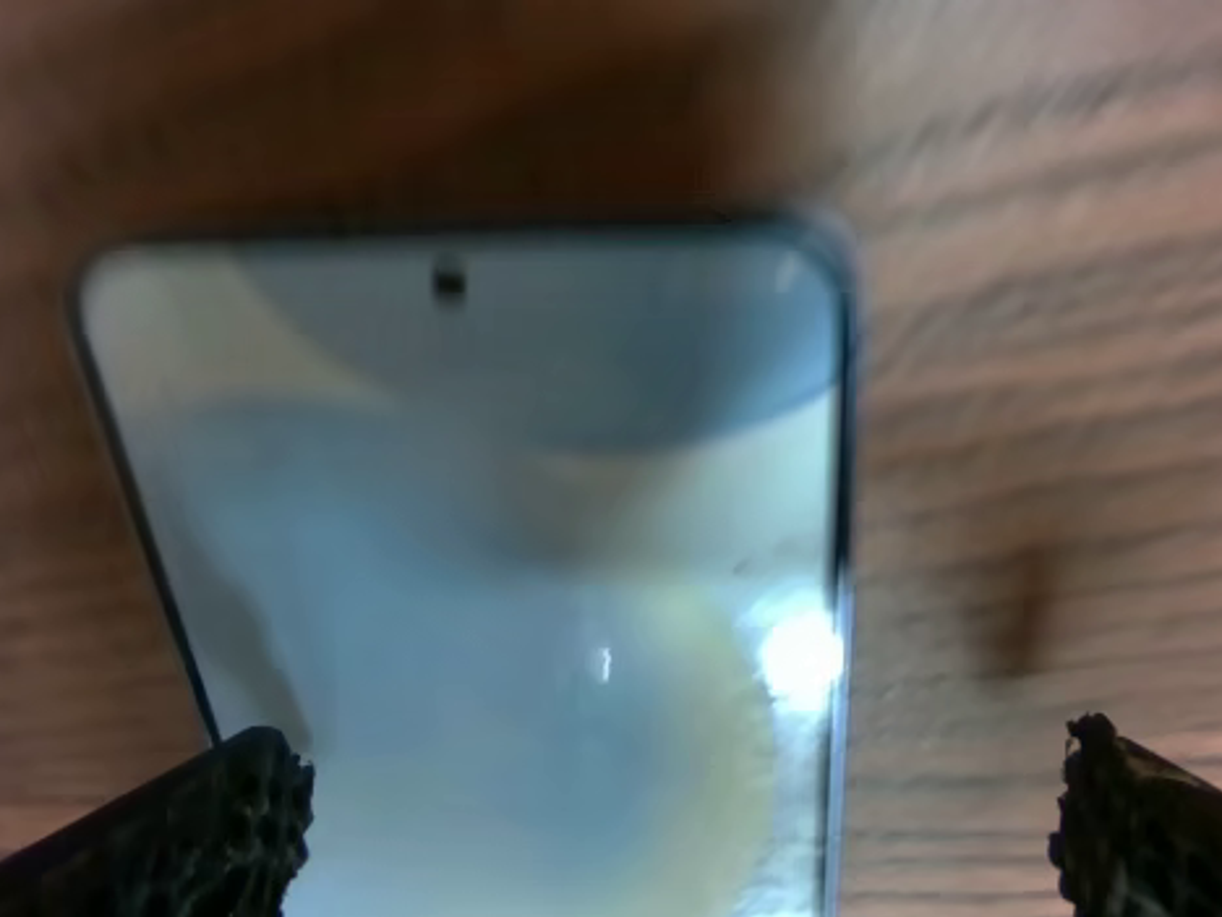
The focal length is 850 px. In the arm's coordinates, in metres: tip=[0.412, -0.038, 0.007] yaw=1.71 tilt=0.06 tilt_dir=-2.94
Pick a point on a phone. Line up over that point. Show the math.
Phone: pixel (484, 434)
Spot straight below the gripper: (684, 704)
Error right in the image ≈ -0.021 m
Error up in the image ≈ 0.037 m
Image right, in the arm's axes = (cos(yaw), sin(yaw)) = (cos(1.71), sin(1.71)) = (-0.139, 0.990)
Image up, in the arm's axes = (-sin(yaw), cos(yaw)) = (-0.990, -0.139)
Move = error right × image right + error up × image up = -0.021 × (-0.139, 0.990) + 0.037 × (-0.990, -0.139) = (-0.034, -0.026) m
Target = tip + move = (0.412, -0.038) + (-0.034, -0.026) = (0.378, -0.064) m
Distance to move = √((-0.034)² + (-0.026)²) = 0.043 m
Lined up before moving (within 0.02 m)? 0.043 ≥ 0.02, so no
